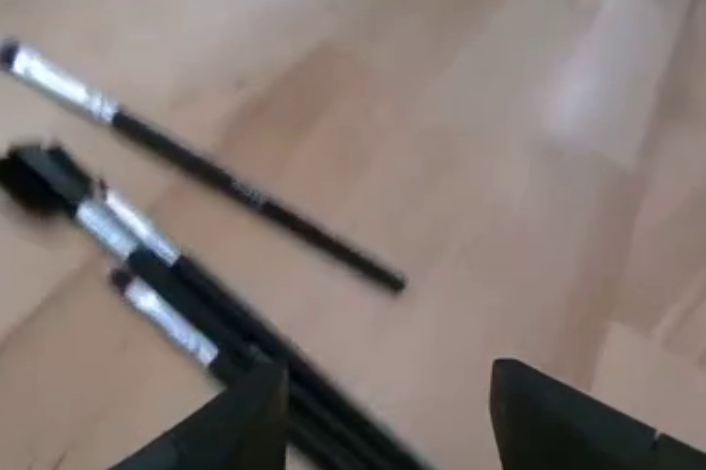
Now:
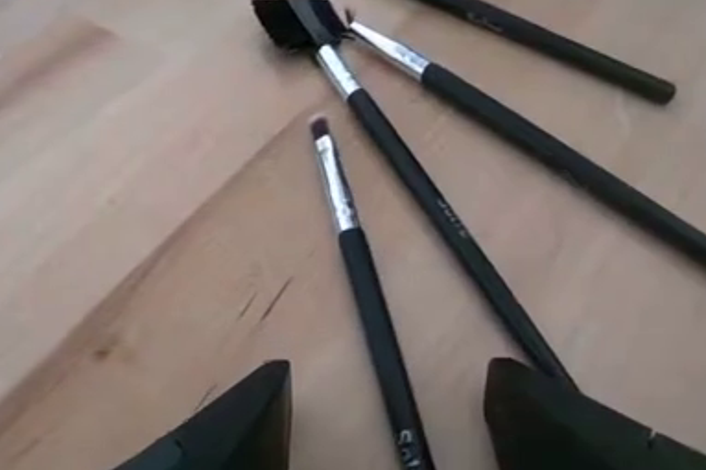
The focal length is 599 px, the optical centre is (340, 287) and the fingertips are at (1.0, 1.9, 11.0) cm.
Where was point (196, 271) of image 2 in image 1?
out of view
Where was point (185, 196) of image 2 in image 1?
out of view
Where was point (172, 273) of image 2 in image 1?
out of view
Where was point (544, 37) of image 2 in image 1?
[296, 221]
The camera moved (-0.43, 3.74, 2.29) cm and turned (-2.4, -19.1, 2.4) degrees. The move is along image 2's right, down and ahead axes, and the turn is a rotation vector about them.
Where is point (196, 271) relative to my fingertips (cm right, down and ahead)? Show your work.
Same point in image 1: out of view, so can't triangulate
Estimated depth ~ 13.0 cm
Right of the camera = (x - centre x) * depth / focal length = (196 - 340) * 13.0 / 599 = -3.1 cm
Down from the camera = (y - centre y) * depth / focal length = (271 - 287) * 13.0 / 599 = -0.3 cm
Offset = (right, down, depth) - fingertips = (-3.1, -0.3, 13.0) - (1.0, 1.9, 11.0) = (-4.1, -2.2, 2.0) cm
Between the fingers? no
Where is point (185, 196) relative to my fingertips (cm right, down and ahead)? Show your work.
Same point in image 1: out of view, so can't triangulate
Estimated depth ~ 14.1 cm
Right of the camera = (x - centre x) * depth / focal length = (185 - 340) * 14.1 / 599 = -3.6 cm
Down from the camera = (y - centre y) * depth / focal length = (196 - 287) * 14.1 / 599 = -2.1 cm
Offset = (right, down, depth) - fingertips = (-3.6, -2.1, 14.1) - (1.0, 1.9, 11.0) = (-4.6, -4.0, 3.1) cm
Between the fingers? no
